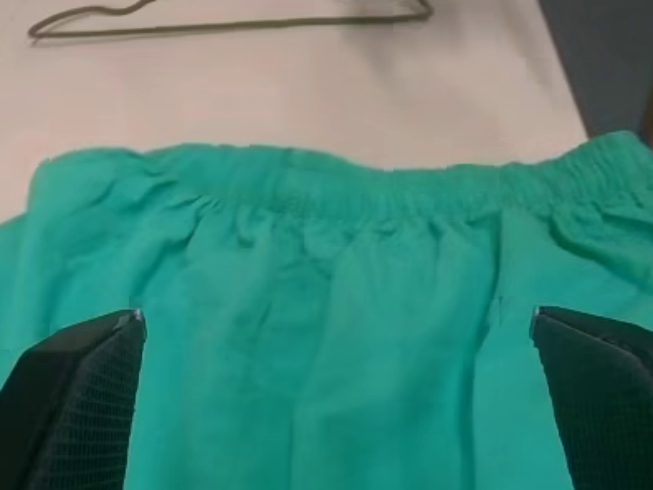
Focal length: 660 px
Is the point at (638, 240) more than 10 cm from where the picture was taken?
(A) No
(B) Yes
B
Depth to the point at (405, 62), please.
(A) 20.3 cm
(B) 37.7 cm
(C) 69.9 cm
B
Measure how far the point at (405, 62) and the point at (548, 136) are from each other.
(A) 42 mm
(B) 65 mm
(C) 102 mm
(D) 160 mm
C
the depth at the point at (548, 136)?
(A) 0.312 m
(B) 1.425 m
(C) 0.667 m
A
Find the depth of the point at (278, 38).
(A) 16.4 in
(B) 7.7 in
A
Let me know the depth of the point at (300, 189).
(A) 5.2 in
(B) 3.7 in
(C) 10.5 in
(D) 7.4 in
C
